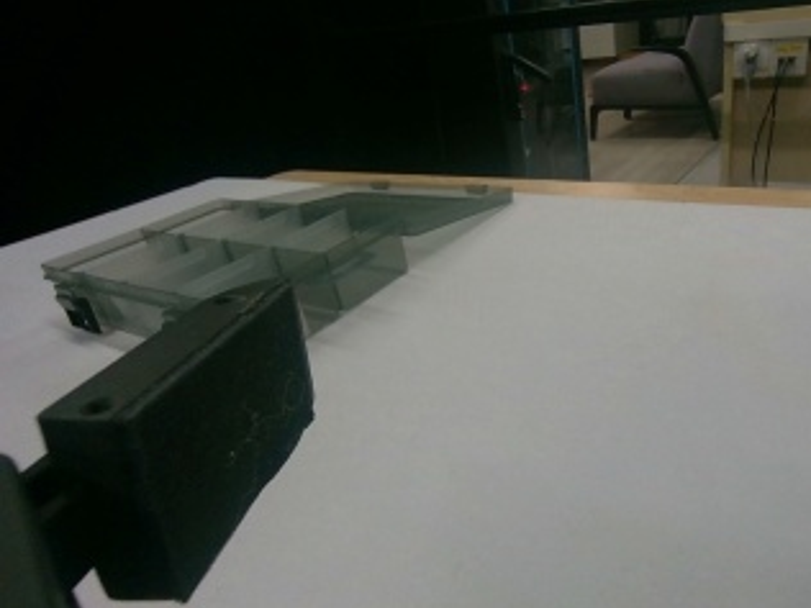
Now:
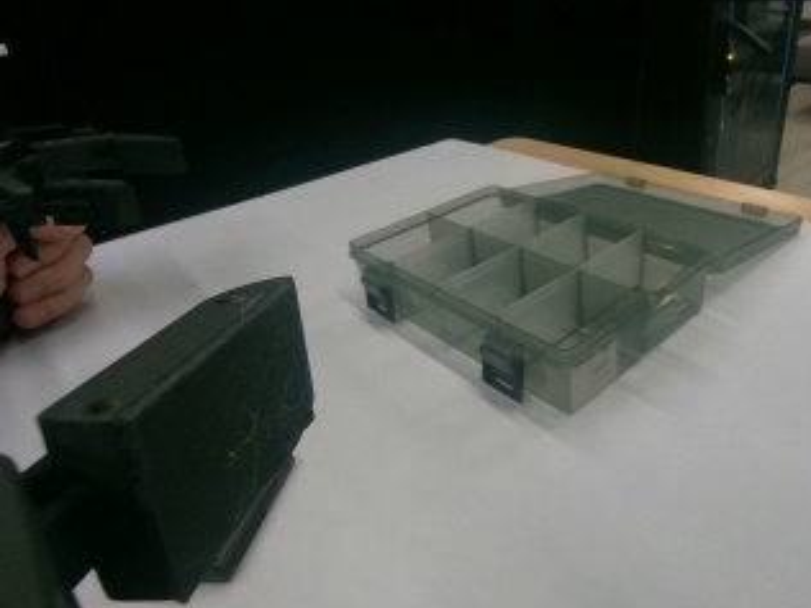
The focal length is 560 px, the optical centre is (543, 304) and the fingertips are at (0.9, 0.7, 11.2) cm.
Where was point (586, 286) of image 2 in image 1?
[283, 261]
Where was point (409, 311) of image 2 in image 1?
[117, 321]
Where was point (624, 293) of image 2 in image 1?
[312, 258]
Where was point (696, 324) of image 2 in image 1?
[401, 282]
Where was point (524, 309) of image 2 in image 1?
[210, 284]
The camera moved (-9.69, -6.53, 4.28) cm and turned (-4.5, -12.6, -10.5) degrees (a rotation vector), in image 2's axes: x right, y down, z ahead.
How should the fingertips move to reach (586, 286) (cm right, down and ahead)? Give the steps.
Match in image 1: (283, 261)
Lens distortion: small
With the camera's turn undone = (283, 261) rotated by (4.5, 12.6, 10.5) degrees = (433, 188)
Disparity in x = 433 - 586 = -153 px
Pixels from centre = 433 - 543 = -110 px
Depth = (focal length * move right - pixels from centre * move ahead) / disparity = (560 * (-9.69) - (-110) * 4.28) / (-153) = (-5426.4 - (-470.8)) / (-153) = -4955.6 / (-153) = 32.4 cm
Right of the camera = (x - centre x) * depth / focal length = (586 - 543) * 32.4 / 560 = 2.5 cm
Down from the camera = (y - centre y) * depth / focal length = (286 - 304) * 32.4 / 560 = -1.0 cm
Offset = (right, down, depth) - fingertips = (2.5, -1.0, 32.4) - (0.9, 0.7, 11.2) = (1.6, -1.7, 21.2) cm
Would the fingertips close on that exact spot? no
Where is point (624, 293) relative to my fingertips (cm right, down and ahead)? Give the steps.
Match in image 1: (312, 258)
Lens distortion: small
With the camera's turn undone = (312, 258) rotated by (4.5, 12.6, 10.5) degrees = (459, 189)
Disparity in x = 459 - 624 = -165 px
Pixels from centre = 459 - 543 = -84 px
Depth = (focal length * move right - pixels from centre * move ahead) / disparity = (560 * (-9.69) - (-84) * 4.28) / (-165) = (-5426.4 - (-359.52)) / (-165) = -5066.88 / (-165) = 30.7 cm
Right of the camera = (x - centre x) * depth / focal length = (624 - 543) * 30.7 / 560 = 4.4 cm
Down from the camera = (y - centre y) * depth / focal length = (293 - 304) * 30.7 / 560 = -0.6 cm
Offset = (right, down, depth) - fingertips = (4.4, -0.6, 30.7) - (0.9, 0.7, 11.2) = (3.5, -1.3, 19.5) cm
Would the fingertips close on that exact spot? no
